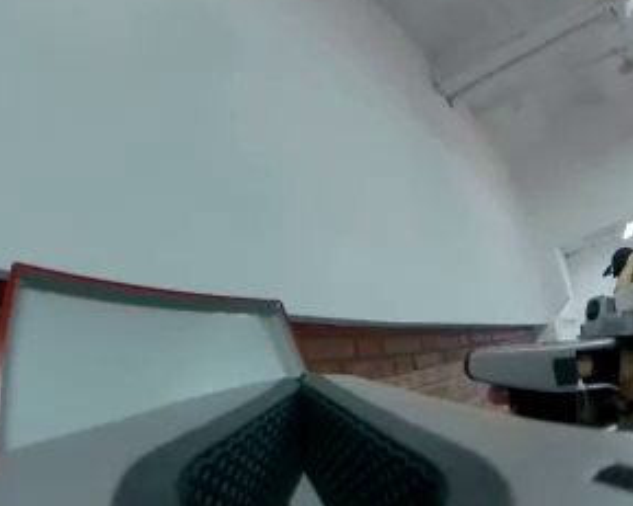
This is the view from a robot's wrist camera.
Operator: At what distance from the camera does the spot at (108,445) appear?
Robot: Estimated at 0.067 metres.
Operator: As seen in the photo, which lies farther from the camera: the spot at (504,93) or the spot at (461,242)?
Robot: The farther one is the spot at (504,93).
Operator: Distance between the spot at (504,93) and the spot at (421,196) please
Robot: Around 2.084 metres, point to point.
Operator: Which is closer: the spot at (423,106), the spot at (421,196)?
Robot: Closer: the spot at (421,196)
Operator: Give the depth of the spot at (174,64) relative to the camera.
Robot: Depth: 0.483 metres.
